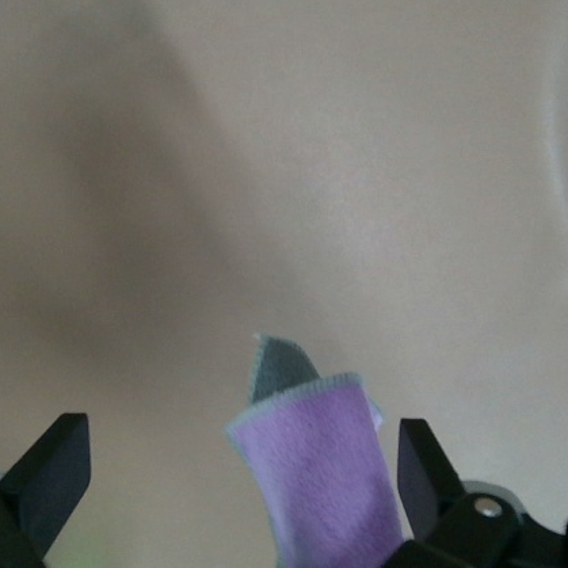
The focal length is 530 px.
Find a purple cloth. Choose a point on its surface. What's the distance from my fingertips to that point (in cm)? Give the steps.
Where the fingertips would meet: pixel (245, 447), depth ≈ 16.4 cm
Purple cloth: pixel (308, 445), depth ≈ 21.9 cm
Forward = object depth - fingertip depth = 21.9 - 16.4 = 5.5 cm
Right of the fingertips ≈ 2.3 cm
Down from the fingertips ≈ 2.0 cm
Distance = sqrt(forward^2 + right^2 + down^2) = sqrt(5.5^2 + 2.3^2 + 2.0^2) = 6.3 cm
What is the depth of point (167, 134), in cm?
45.0
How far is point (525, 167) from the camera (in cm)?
51.2
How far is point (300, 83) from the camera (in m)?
0.45
